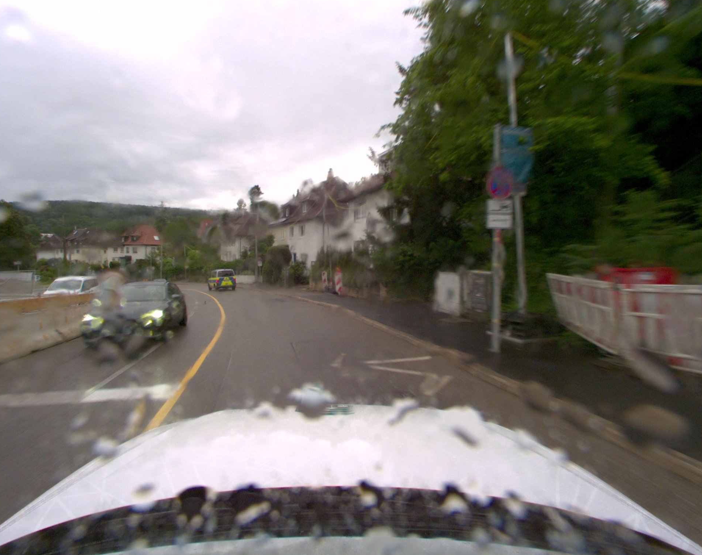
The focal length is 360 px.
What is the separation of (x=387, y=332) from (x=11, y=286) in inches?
706

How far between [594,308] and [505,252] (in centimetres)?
373

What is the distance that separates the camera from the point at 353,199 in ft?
79.9

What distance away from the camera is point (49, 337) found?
25.6ft

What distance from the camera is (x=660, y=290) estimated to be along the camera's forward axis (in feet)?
16.1

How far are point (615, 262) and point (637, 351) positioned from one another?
1.75m

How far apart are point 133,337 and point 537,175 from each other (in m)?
10.3

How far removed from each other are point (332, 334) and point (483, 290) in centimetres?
400

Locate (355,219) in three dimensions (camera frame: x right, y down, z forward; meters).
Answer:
(0.23, -4.11, 25.82)

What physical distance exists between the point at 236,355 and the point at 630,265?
6.97 meters

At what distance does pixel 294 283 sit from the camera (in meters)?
31.0

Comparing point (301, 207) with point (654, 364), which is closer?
point (654, 364)

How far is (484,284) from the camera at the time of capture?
9333 millimetres

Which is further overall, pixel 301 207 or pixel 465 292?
pixel 301 207

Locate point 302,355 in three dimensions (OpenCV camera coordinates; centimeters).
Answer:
(-100, 155, 718)

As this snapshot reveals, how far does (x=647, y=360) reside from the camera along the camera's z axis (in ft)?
15.8

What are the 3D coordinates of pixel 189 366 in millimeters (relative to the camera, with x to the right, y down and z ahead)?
(-3036, 1627, 6409)

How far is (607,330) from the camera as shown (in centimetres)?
527

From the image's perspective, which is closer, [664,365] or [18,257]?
[664,365]

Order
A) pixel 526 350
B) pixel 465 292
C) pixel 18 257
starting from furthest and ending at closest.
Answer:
pixel 18 257 > pixel 465 292 > pixel 526 350

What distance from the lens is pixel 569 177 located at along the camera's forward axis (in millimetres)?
8622

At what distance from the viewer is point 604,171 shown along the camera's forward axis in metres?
7.54

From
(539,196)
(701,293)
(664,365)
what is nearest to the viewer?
(664,365)
